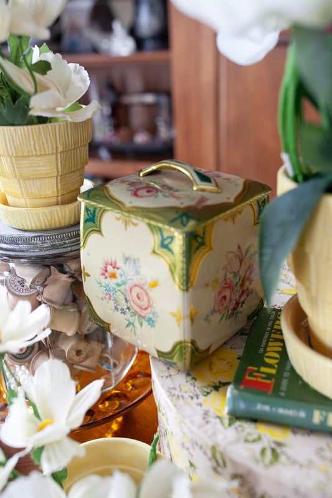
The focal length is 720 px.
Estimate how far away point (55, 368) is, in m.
0.48
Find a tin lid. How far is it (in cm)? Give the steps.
Location: (175, 193)
Endpoints: (78, 197), (269, 192)
Apparent span = √((269 - 78)² + (197 - 192)²) = 191 px
True span ≈ 14.6 cm
Depth = focal length · true span / apparent span = 720 · 14.6 / 191 = 55.0 cm
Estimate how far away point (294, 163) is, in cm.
47.3
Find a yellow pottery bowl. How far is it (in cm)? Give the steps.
Location: (109, 459)
Endpoints: (67, 467), (159, 454)
Apparent span = √((159 - 67)² + (467 - 454)²) = 93 px
True span ≈ 7.2 cm
Depth = focal length · true span / apparent span = 720 · 7.2 / 93 = 55.7 cm
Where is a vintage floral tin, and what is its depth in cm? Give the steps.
Location: (172, 258)
Endpoints: (168, 362), (177, 162)
Apparent span = √((177 - 168)² + (362 - 162)²) = 200 px
True span ≈ 15.3 cm
Depth = focal length · true span / apparent span = 720 · 15.3 / 200 = 55.1 cm
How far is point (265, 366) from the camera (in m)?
0.53
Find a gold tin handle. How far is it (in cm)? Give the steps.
Location: (188, 171)
Endpoints: (140, 169), (219, 187)
Apparent span = √((219 - 140)² + (187 - 169)²) = 81 px
True span ≈ 6.3 cm
Depth = focal length · true span / apparent span = 720 · 6.3 / 81 = 56.0 cm
